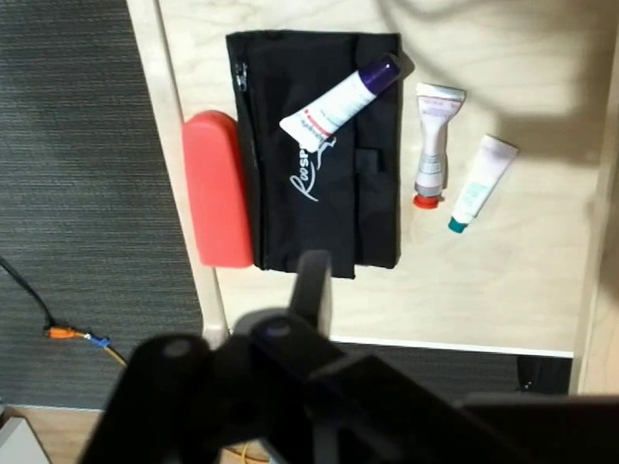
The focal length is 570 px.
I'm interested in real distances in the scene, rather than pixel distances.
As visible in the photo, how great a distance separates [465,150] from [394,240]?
0.261 feet

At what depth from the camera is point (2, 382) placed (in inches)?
70.40

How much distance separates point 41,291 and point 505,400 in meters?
1.622

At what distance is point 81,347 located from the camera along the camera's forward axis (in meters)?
1.637

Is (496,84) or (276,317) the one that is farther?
(496,84)

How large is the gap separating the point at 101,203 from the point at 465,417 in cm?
136.9

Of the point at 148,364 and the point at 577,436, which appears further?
the point at 148,364

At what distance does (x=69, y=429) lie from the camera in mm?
1849

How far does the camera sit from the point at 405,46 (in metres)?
0.335

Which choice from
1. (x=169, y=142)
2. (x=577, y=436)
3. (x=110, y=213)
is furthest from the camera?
(x=110, y=213)

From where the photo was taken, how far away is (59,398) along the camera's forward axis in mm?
1777

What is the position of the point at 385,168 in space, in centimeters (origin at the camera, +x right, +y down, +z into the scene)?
(5.0, -4.2, 37.1)

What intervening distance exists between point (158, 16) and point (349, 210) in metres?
0.169

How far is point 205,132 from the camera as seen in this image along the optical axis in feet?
1.244

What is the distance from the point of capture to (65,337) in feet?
5.310

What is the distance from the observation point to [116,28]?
1126 mm

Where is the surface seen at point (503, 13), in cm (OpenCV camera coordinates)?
(11.0, -12.4, 31.1)

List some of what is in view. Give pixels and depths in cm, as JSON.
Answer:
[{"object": "red case", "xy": [218, 193], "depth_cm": 40.0}, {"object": "green-capped tube", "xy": [484, 180], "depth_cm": 36.0}, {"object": "purple-capped tube", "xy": [334, 112], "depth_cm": 34.2}, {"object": "black pouch", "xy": [316, 225], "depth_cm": 39.5}, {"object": "red-capped tube", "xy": [435, 143], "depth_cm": 34.8}, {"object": "raised wooden lip", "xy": [171, 91], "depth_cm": 38.7}]
